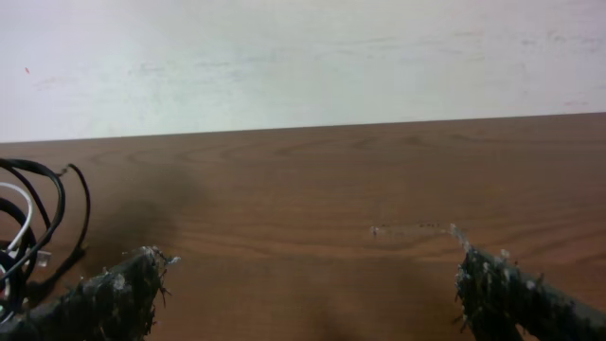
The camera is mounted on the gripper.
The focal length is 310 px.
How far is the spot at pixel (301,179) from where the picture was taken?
Around 46.3 centimetres.

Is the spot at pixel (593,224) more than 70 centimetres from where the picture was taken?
No.

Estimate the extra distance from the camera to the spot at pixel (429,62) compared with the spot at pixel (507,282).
Around 46.6 centimetres.

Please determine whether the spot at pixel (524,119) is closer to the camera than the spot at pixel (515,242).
No.

